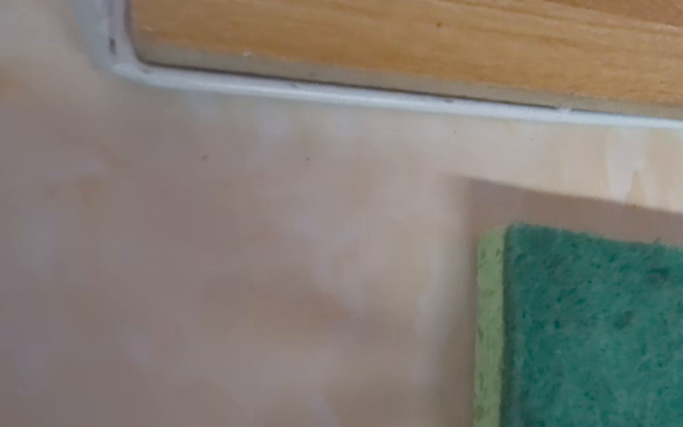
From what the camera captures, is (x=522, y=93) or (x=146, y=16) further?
(x=522, y=93)

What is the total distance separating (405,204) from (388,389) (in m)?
0.042

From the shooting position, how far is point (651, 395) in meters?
0.121

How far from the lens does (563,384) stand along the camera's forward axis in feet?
0.382

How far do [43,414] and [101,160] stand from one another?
47 millimetres

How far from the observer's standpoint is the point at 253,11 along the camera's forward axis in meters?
0.123

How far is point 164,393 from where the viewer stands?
119mm

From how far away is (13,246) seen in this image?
4.64 inches

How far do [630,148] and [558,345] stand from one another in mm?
71

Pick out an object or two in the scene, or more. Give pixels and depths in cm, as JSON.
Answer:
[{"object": "green sponge", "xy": [665, 389], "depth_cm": 12.3}]

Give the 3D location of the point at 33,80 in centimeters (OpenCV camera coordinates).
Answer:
(-5.7, -2.3, 12.3)

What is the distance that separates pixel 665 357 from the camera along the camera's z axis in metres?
0.124

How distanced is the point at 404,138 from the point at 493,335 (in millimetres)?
50

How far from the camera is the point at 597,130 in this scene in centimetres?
15.3

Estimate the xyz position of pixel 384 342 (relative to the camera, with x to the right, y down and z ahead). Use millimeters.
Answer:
(11, 29, 130)

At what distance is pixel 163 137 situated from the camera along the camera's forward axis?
0.416 feet

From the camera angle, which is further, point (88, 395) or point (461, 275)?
point (461, 275)
